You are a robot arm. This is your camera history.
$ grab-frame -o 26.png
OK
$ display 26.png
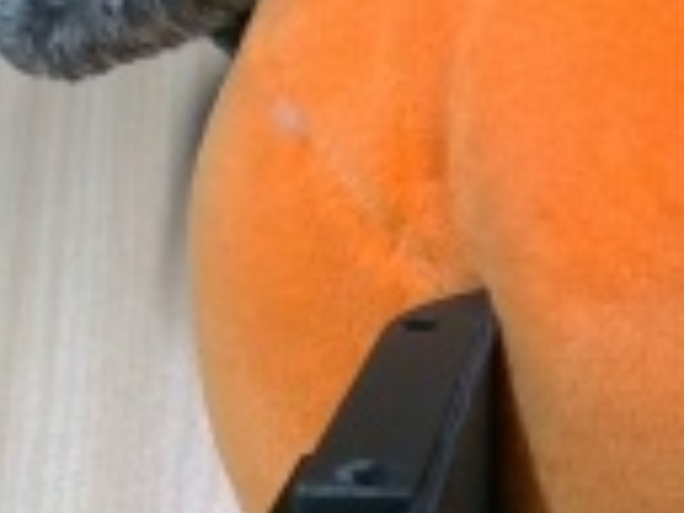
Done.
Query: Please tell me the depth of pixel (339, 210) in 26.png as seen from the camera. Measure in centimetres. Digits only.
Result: 10.1
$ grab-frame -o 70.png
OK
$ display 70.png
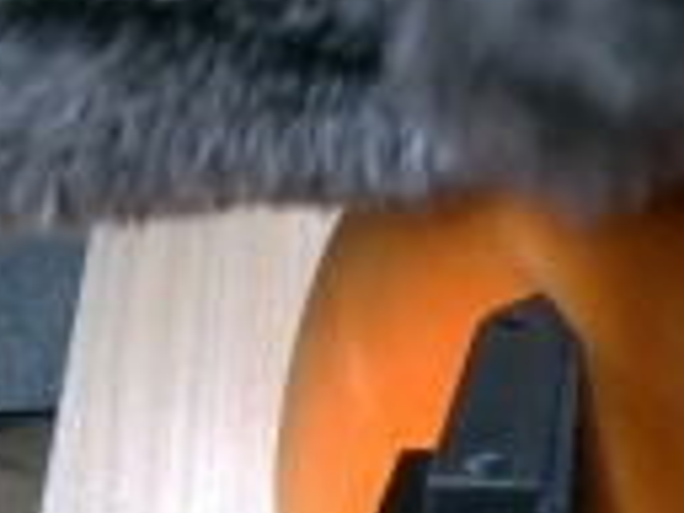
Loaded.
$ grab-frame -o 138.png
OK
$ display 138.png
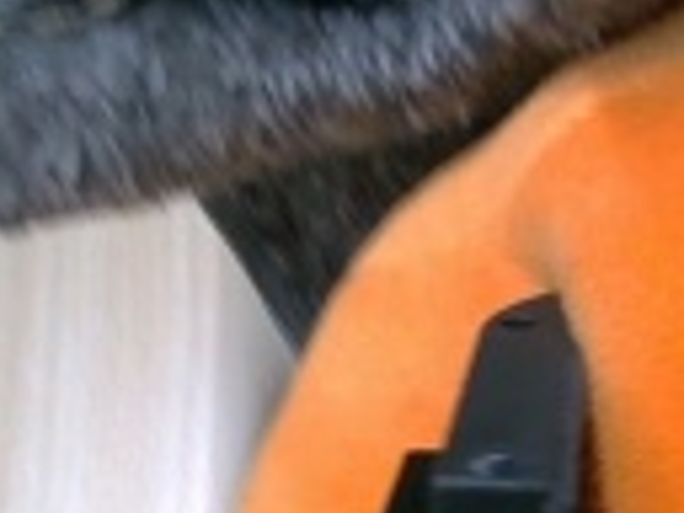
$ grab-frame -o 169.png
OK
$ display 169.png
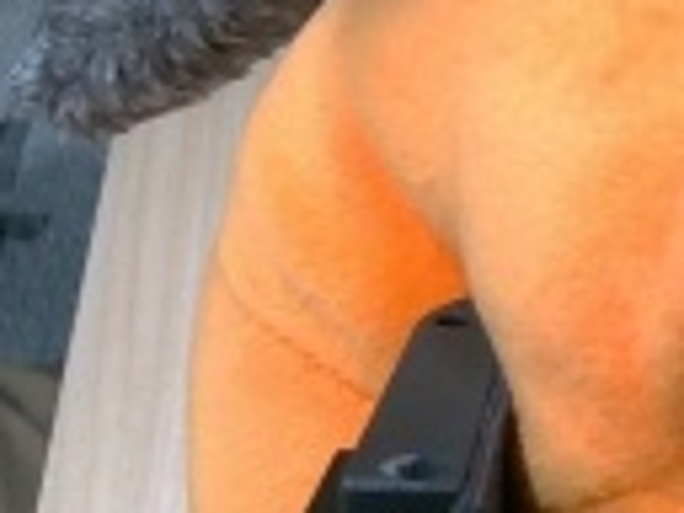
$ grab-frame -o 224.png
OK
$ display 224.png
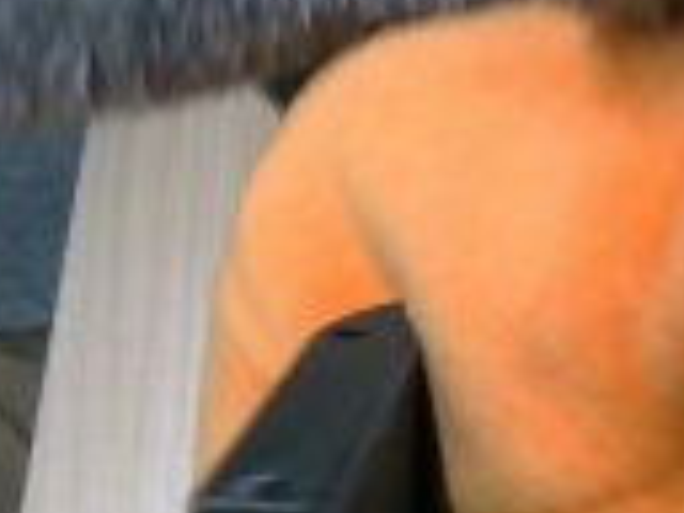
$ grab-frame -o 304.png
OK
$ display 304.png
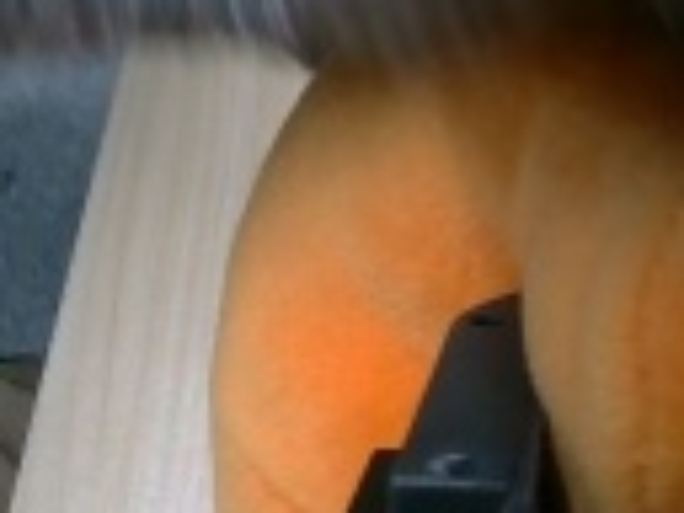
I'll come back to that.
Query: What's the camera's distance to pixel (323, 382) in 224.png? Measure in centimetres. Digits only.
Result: 8.6
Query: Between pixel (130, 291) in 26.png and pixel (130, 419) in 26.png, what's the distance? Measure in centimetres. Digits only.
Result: 2.8
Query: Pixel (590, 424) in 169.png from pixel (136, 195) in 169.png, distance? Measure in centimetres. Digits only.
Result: 24.4
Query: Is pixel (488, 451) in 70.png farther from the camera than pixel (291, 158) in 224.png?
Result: Nope.
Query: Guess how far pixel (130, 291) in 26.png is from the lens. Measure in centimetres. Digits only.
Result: 22.9
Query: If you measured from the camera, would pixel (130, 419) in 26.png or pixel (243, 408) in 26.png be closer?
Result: pixel (243, 408) in 26.png
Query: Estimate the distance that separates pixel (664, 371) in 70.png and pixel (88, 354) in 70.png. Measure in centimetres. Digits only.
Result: 20.7
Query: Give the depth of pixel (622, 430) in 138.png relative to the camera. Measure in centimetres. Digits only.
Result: 8.3
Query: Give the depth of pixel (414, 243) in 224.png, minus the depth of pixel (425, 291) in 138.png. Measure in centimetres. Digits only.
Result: -2.1
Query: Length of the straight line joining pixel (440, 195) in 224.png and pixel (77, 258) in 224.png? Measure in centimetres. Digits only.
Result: 20.1
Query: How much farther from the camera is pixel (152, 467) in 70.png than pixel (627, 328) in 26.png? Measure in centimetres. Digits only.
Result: 16.8
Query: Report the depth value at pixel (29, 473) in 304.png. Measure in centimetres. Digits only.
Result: 24.3
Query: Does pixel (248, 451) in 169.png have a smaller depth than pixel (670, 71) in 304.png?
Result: Nope.
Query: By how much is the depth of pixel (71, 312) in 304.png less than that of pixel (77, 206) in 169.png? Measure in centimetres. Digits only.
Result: 119.5
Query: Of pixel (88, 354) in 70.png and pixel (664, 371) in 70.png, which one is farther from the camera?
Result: pixel (88, 354) in 70.png
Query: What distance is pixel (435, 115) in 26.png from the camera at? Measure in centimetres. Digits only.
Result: 9.7
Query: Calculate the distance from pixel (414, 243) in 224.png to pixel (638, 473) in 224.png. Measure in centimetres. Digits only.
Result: 2.5
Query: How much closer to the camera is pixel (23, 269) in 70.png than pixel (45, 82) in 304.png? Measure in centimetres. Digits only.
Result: 26.5
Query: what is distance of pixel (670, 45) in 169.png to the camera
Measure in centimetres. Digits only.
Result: 7.8
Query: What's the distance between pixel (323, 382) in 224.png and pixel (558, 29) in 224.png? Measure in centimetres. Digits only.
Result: 4.6
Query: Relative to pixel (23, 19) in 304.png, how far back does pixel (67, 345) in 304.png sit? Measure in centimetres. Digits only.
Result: 14.6
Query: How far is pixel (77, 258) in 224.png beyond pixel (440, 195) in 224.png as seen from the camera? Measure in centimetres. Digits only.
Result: 19.0
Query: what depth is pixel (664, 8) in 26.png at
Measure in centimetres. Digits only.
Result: 8.6
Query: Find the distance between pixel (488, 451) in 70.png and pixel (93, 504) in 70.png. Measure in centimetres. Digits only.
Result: 18.4
